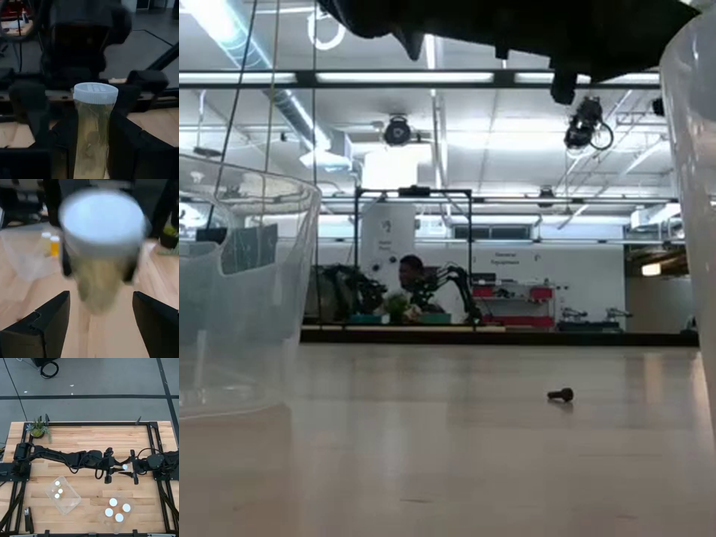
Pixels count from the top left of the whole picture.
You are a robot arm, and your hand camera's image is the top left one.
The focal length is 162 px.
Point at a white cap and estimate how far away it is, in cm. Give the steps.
Location: (95, 93)
Edges: (74, 91), (117, 95)
Size in the image = sqrt((117 - 74)^2 + (95 - 91)^2) = 43 px
Real size ≈ 2.7 cm
Distance = focal length * real size / size in the image = 162 * 2.7 / 43 = 10.2 cm
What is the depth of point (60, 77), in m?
0.15
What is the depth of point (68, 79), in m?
0.15
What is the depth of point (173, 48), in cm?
36.9
